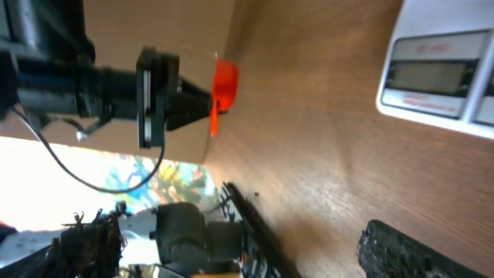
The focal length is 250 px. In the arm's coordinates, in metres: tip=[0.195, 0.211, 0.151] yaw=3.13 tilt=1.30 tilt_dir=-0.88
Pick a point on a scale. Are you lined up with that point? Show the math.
Scale: pixel (436, 86)
Spot straight below the gripper: (491, 237)
Offset right in the picture: about 0.008 m, ignoring height (the point only appears left of the landing spot because of the viewpoint)
Offset up in the picture: about 0.100 m
Picture right, in the arm's axes = (cos(yaw), sin(yaw)) = (cos(3.13), sin(3.13)) = (-1.000, 0.012)
Picture up, in the arm's axes = (-sin(yaw), cos(yaw)) = (-0.012, -1.000)
Move = offset right * picture right + offset up * picture up = 0.008 * (-1.000, 0.012) + 0.100 * (-0.012, -1.000) = (-0.009, -0.100) m
Target = tip + move = (0.195, 0.211) + (-0.009, -0.100) = (0.186, 0.111) m
Length of the move = sqrt((-0.009)^2 + (-0.100)^2) = 0.100 m
Lined up (within 0.02 m)? 0.100 >= 0.02, so no
